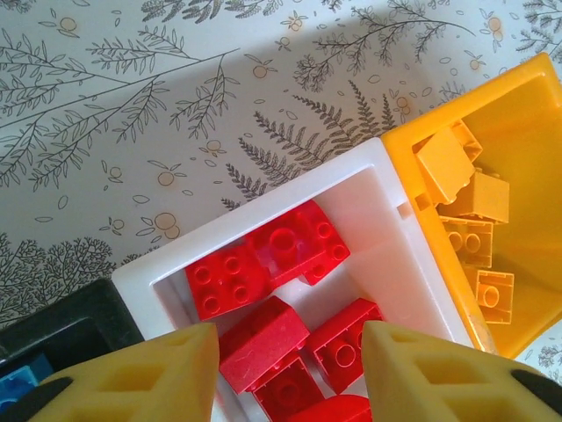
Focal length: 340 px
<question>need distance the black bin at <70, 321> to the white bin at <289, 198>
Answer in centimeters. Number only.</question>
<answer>8.7</answer>
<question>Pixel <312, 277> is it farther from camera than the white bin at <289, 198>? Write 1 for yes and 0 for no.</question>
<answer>1</answer>
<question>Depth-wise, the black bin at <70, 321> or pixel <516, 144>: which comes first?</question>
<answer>black bin at <70, 321></answer>
